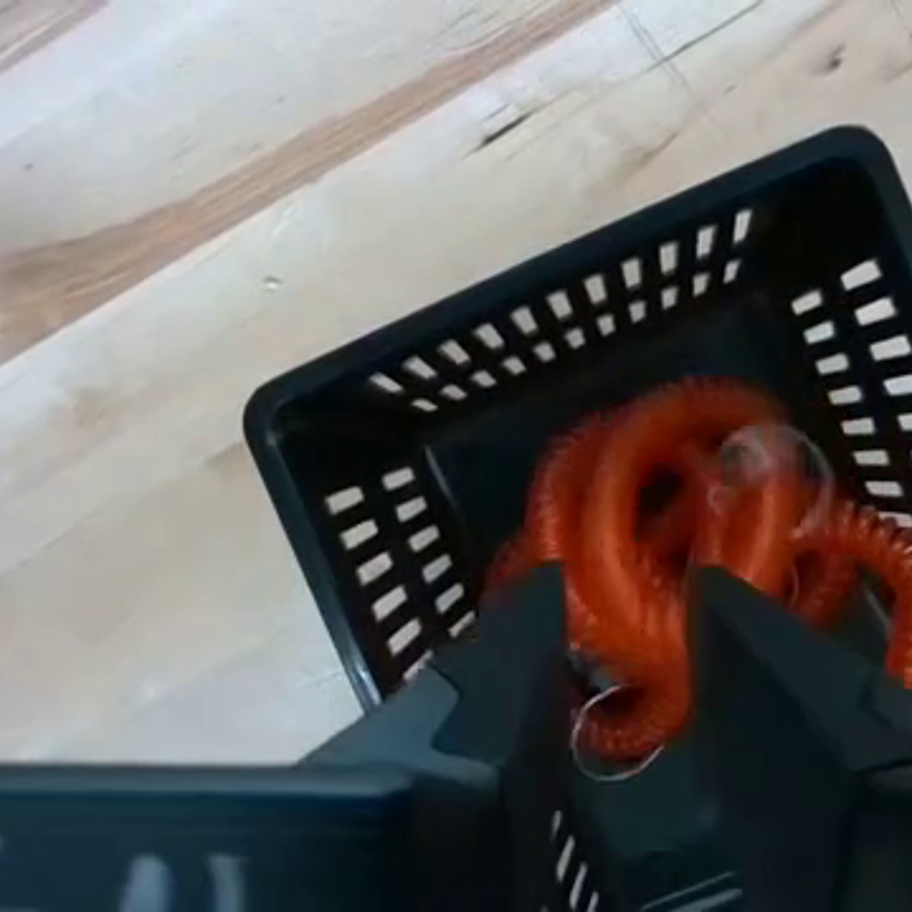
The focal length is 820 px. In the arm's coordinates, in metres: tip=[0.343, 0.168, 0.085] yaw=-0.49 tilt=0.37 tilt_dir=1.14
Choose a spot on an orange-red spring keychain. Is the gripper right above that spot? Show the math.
Orange-red spring keychain: pixel (771, 530)
Going straight down, the gripper lands at: (629, 576)
Error right in the image ≈ 0.025 m
Error up in the image ≈ 0.008 m
Image right, in the arm's axes = (cos(yaw), sin(yaw)) = (cos(-0.49), sin(-0.49)) = (0.882, -0.471)
Image up, in the arm's axes = (-sin(yaw), cos(yaw)) = (0.471, 0.882)
Move = error right · image right + error up · image up = 0.025 · (0.882, -0.471) + 0.008 · (0.471, 0.882) = (0.026, -0.005) m
Target = tip + move = (0.343, 0.168) + (0.026, -0.005) = (0.369, 0.163) m
Length of the move = √(0.026² + (-0.005)²) = 0.026 m
Lined up (within 0.02 m)? 0.026 ≥ 0.02, so no
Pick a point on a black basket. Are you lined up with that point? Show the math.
Black basket: pixel (766, 282)
Going straight down, the gripper lands at: (629, 576)
Error right in the image ≈ 0.031 m
Error up in the image ≈ 0.059 m
Image right, in the arm's axes = (cos(yaw), sin(yaw)) = (cos(-0.49), sin(-0.49)) = (0.882, -0.471)
Image up, in the arm's axes = (-sin(yaw), cos(yaw)) = (0.471, 0.882)
Move = error right · image right + error up · image up = 0.031 · (0.882, -0.471) + 0.059 · (0.471, 0.882) = (0.055, 0.037) m
Target = tip + move = (0.343, 0.168) + (0.055, 0.037) = (0.398, 0.205) m
Length of the move = √(0.055² + 0.037²) = 0.066 m
Lined up (within 0.02 m)? 0.066 ≥ 0.02, so no
